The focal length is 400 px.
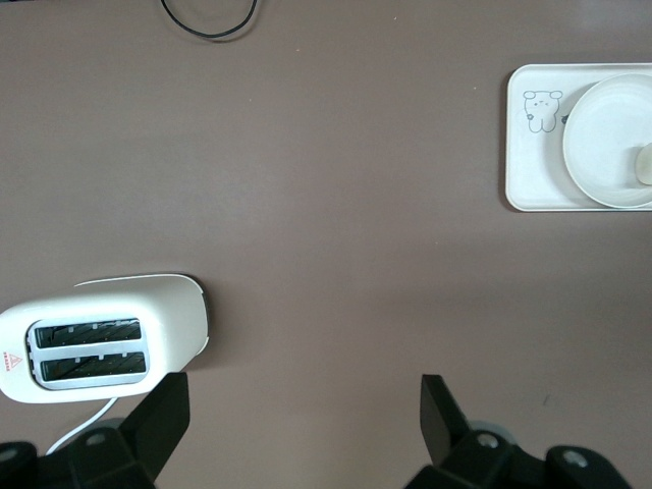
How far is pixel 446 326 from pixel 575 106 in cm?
38.8

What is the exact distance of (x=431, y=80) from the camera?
60.6 centimetres

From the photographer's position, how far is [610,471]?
9.3cm

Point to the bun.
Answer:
(644, 163)

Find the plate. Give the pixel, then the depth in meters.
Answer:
(602, 144), 0.605 meters

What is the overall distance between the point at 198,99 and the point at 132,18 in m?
0.16

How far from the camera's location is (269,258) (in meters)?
0.62

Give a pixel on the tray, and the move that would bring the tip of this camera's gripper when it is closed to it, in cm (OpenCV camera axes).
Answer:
[530,163], offset (32.2, -19.5, 44.5)

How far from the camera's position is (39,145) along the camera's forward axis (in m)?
0.61

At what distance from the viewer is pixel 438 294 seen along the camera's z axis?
62.6 centimetres

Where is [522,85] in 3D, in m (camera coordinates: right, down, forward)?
(0.297, -0.252, 0.602)

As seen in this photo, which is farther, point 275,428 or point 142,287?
point 275,428

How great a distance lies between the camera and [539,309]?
62.8 centimetres

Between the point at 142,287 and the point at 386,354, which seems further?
the point at 386,354

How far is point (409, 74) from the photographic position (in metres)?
0.61

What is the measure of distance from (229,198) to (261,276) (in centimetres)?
13.2

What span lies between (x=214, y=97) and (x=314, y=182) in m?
0.20

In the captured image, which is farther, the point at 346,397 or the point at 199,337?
the point at 346,397

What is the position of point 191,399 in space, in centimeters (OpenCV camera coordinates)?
(-22.4, 24.5, 63.6)

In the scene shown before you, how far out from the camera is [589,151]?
606 mm
